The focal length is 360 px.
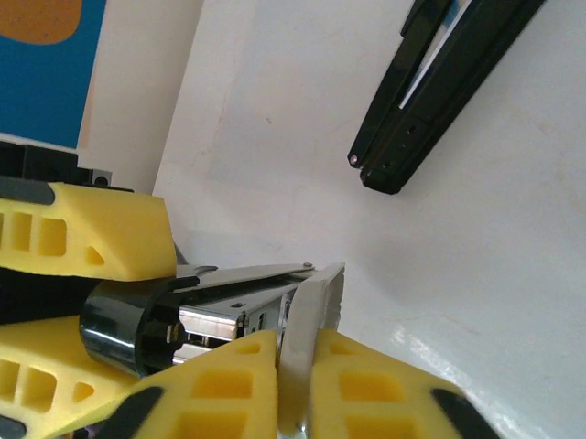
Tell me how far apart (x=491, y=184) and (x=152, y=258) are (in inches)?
6.78

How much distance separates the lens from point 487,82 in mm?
198

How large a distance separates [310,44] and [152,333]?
0.315 meters

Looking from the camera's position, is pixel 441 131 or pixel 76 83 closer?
pixel 441 131

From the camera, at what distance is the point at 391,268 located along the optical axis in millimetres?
231

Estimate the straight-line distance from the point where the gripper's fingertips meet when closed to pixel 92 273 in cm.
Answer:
5.7

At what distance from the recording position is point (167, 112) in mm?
690

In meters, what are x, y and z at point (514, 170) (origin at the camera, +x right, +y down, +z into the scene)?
(0.113, -0.025, 0.181)

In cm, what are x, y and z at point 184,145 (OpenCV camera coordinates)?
(-16.7, -11.5, 56.2)

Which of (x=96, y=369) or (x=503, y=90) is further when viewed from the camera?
(x=503, y=90)

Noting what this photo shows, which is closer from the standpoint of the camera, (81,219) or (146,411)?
(146,411)

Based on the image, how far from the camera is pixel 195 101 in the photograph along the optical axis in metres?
0.552

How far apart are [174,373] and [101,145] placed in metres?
0.684

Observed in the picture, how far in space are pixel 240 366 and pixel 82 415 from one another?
0.182ft

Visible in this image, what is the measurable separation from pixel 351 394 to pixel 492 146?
17.0 cm

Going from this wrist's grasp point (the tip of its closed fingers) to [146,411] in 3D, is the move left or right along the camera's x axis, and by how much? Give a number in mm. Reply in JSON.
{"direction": "left", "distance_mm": 24}

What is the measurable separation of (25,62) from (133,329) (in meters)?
0.654

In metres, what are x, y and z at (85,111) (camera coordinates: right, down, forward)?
(-0.355, -0.187, 0.615)

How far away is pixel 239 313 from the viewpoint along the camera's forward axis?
0.306ft

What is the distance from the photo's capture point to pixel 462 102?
0.670ft

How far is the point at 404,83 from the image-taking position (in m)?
0.211

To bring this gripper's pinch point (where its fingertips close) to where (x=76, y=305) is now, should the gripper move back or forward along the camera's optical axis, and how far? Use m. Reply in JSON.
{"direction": "forward", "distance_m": 0.058}

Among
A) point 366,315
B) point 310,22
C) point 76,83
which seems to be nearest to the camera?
point 366,315

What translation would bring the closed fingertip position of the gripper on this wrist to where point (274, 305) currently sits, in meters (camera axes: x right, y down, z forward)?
(-0.007, -0.006, 0.020)

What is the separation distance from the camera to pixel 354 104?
10.94 inches

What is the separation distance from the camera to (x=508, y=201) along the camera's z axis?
18.1cm

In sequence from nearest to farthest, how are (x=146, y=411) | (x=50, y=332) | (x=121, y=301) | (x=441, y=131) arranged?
(x=146, y=411) → (x=121, y=301) → (x=50, y=332) → (x=441, y=131)
